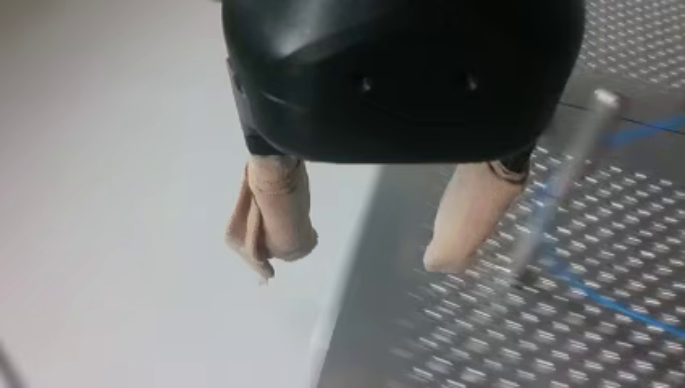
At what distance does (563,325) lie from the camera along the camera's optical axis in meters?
0.32

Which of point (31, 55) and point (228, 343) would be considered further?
point (31, 55)

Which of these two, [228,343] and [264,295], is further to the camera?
[264,295]

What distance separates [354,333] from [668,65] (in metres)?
0.43

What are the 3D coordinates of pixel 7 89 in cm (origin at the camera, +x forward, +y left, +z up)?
(43.2, 30.0, 10.5)

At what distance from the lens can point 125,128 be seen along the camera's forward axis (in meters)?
0.41

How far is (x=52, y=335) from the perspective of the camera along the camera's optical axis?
1.000 feet

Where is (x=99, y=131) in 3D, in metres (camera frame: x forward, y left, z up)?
(0.408, 0.206, 0.064)

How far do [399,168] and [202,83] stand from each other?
0.20 m

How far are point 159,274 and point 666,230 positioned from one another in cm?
37.2

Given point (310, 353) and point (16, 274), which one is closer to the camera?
point (310, 353)

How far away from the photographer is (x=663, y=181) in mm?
404

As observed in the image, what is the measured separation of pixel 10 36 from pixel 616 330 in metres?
0.58

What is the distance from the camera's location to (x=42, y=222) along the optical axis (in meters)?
0.35

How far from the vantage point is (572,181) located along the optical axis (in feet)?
0.85

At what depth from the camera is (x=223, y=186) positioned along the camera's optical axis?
1.246ft

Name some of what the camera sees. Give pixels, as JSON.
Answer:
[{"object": "thin blue cable", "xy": [614, 304]}]

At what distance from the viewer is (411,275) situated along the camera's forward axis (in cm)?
34.0
